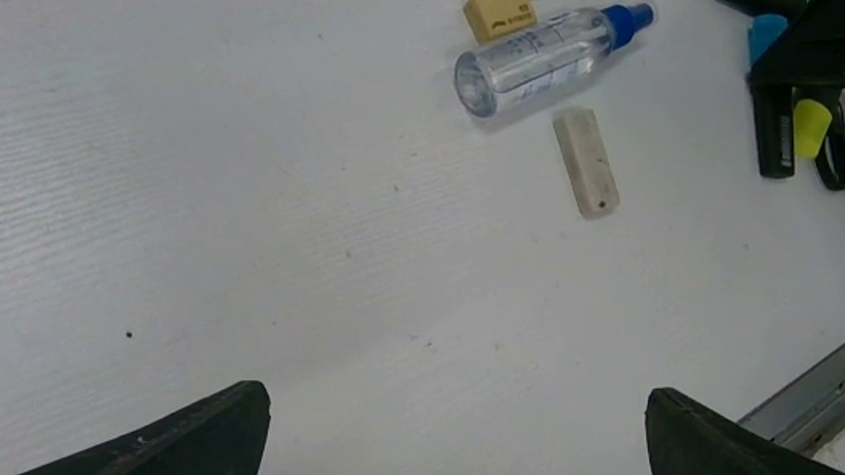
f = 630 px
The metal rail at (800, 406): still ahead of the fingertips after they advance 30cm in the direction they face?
no
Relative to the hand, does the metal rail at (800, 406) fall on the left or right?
right
